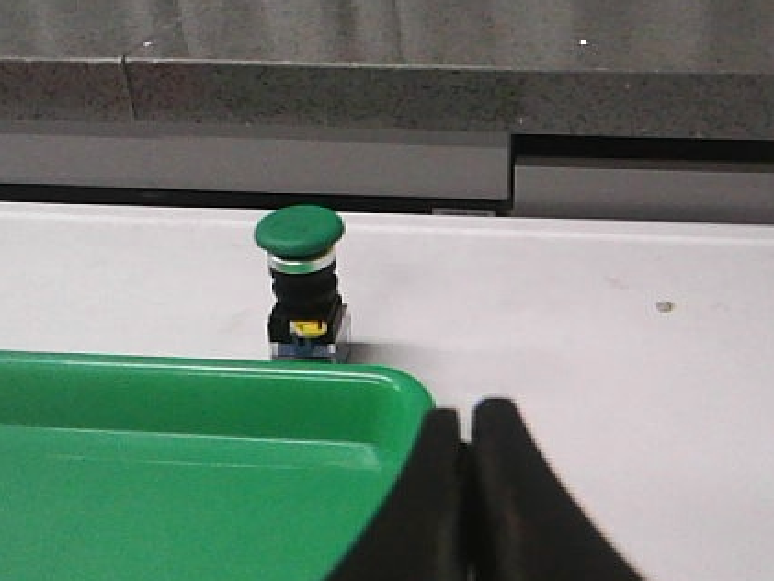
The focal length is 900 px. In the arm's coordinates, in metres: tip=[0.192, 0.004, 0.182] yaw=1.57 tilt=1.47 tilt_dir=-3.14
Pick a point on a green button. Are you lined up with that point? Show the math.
Green button: pixel (296, 232)
Where the gripper would land if it went straight down: below the image
Gap right in the image ≈ -0.076 m
Gap up in the image ≈ 0.252 m
Image right, in the arm's axes = (cos(yaw), sin(yaw)) = (cos(1.57), sin(1.57)) = (0.001, 1.000)
Image up, in the arm's axes = (-sin(yaw), cos(yaw)) = (-1.000, 0.001)
Move = gap right * image right + gap up * image up = -0.076 * (0.001, 1.000) + 0.252 * (-1.000, 0.001) = (-0.252, -0.076) m
Goal = tip + move = (0.192, 0.004) + (-0.252, -0.076) = (-0.060, -0.072) m
Length of the move = sqrt((-0.252)^2 + (-0.076)^2) = 0.263 m
Lined up (within 0.02 m)? 0.263 >= 0.02, so no
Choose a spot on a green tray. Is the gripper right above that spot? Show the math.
Green tray: pixel (102, 521)
Where the gripper would land if it went straight down: below the image
Gap right in the image ≈ -0.141 m
Gap up in the image ≈ 0.167 m
Image right, in the arm's axes = (cos(yaw), sin(yaw)) = (cos(1.57), sin(1.57)) = (0.001, 1.000)
Image up, in the arm's axes = (-sin(yaw), cos(yaw)) = (-1.000, 0.001)
Move = gap right * image right + gap up * image up = -0.141 * (0.001, 1.000) + 0.167 * (-1.000, 0.001) = (-0.167, -0.141) m
Goal = tip + move = (0.192, 0.004) + (-0.167, -0.141) = (0.025, -0.137) m
Length of the move = sqrt((-0.167)^2 + (-0.141)^2) = 0.219 m
Lined up (within 0.02 m)? 0.219 >= 0.02, so no
